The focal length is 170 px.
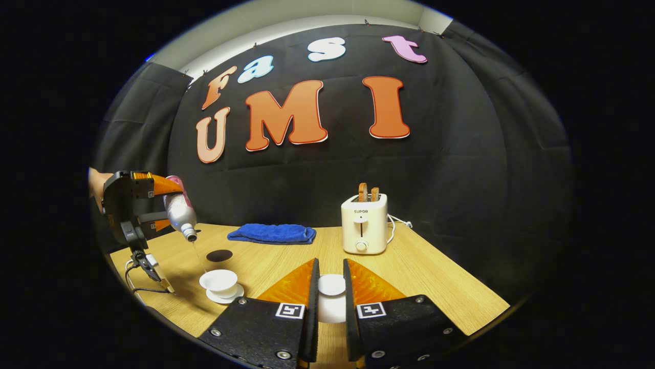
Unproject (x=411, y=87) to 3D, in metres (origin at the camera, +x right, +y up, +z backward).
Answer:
(0.323, 0.449, -0.466)

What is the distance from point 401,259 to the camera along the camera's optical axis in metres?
0.35

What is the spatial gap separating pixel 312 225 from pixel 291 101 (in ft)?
2.00

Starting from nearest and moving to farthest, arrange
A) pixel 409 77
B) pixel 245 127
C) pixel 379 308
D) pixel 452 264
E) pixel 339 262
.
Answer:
pixel 379 308 < pixel 452 264 < pixel 339 262 < pixel 409 77 < pixel 245 127

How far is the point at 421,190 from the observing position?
0.56 metres

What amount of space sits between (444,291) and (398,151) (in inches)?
20.24

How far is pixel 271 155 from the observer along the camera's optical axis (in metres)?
0.65

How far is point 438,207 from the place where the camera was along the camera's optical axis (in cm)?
53.6

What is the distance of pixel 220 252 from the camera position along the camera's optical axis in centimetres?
44.9

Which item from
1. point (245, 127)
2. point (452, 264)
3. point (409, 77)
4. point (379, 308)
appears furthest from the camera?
point (245, 127)

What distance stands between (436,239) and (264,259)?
2.156ft

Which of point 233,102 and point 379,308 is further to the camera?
point 233,102

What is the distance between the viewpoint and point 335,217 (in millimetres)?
663

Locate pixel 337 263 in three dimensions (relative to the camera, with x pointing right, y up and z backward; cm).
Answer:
(2.3, -22.0, -38.8)

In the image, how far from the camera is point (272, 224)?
71.3 cm

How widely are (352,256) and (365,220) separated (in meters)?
0.13

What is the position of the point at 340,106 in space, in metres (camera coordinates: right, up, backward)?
(0.043, 0.352, -0.552)

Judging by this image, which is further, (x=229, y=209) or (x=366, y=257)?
(x=229, y=209)

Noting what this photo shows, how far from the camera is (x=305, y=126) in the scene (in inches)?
23.51

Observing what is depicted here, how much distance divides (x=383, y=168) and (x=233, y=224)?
0.78 m

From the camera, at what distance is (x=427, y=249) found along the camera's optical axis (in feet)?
1.18

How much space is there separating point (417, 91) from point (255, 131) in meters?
0.72
